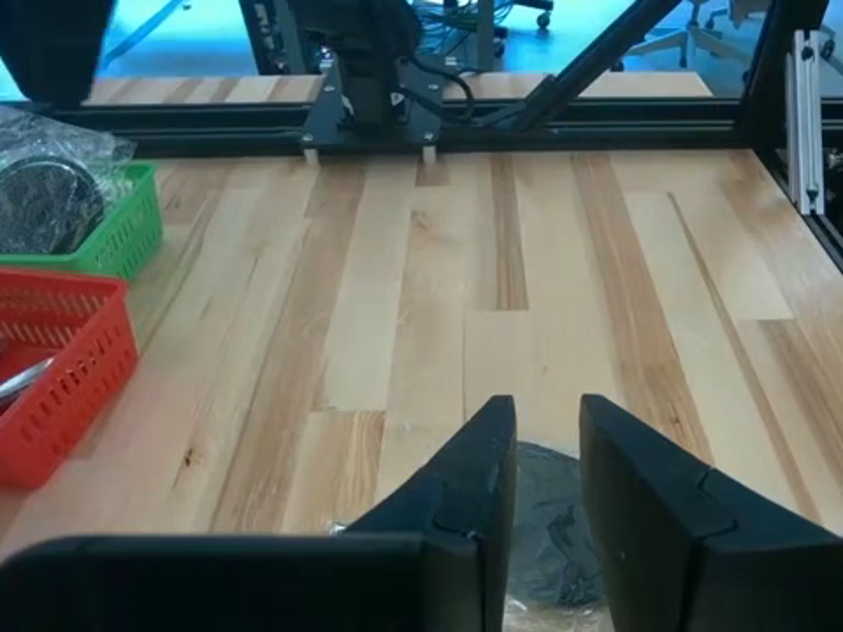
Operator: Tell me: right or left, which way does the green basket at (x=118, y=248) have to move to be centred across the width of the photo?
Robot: Right
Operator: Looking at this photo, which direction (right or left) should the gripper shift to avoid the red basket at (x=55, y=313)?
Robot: Right
